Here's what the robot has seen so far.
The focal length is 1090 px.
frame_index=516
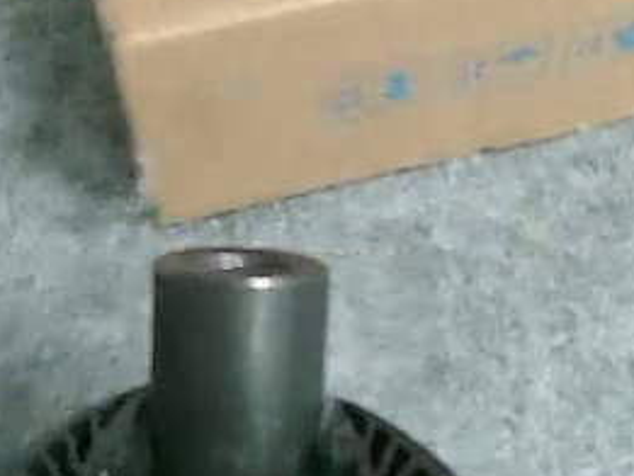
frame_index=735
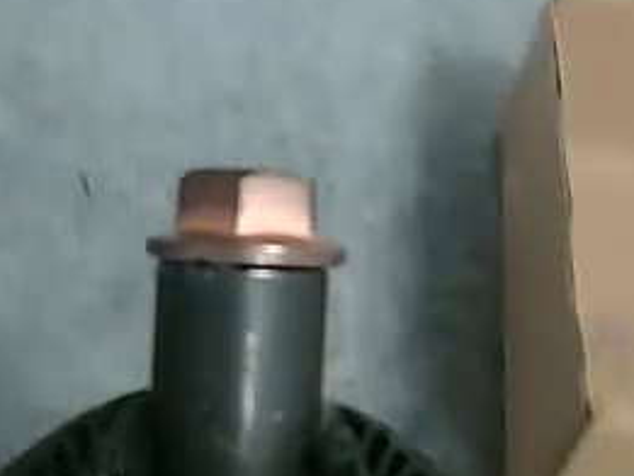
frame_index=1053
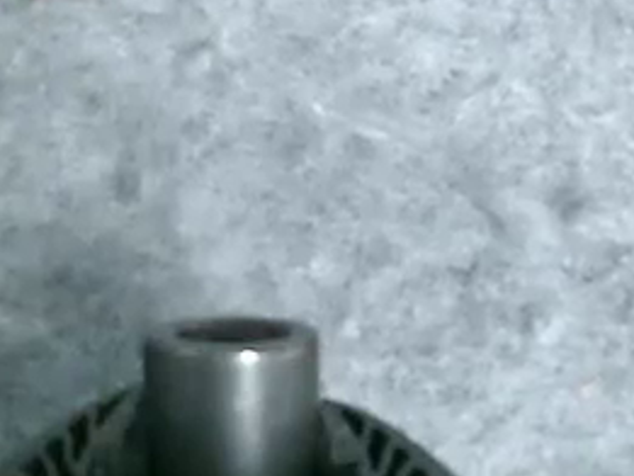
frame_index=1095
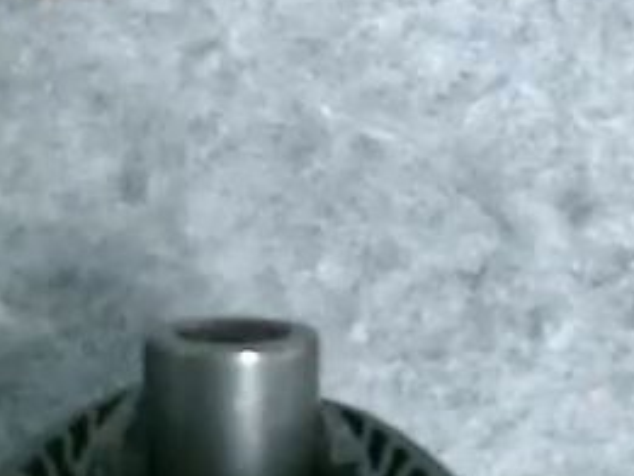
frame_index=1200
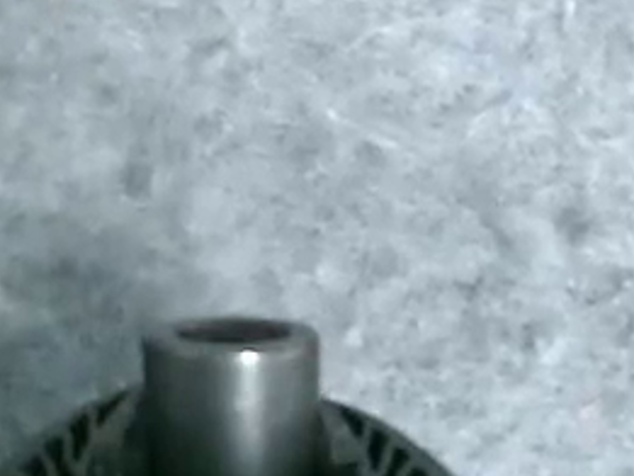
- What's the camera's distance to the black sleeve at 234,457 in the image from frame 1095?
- 0.112 m
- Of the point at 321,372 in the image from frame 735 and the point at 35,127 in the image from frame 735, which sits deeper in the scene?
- The point at 35,127 in the image from frame 735
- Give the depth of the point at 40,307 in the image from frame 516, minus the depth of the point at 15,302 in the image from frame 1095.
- 0.040 m
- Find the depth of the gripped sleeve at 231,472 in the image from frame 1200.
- 0.113 m
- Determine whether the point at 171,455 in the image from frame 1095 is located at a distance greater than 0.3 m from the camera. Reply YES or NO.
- NO
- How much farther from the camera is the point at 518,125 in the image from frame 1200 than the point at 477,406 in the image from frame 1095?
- 0.026 m
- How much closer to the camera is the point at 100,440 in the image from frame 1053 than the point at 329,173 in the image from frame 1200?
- 0.066 m
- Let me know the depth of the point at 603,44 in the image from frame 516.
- 0.198 m
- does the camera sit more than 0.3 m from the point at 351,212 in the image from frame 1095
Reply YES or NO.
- NO
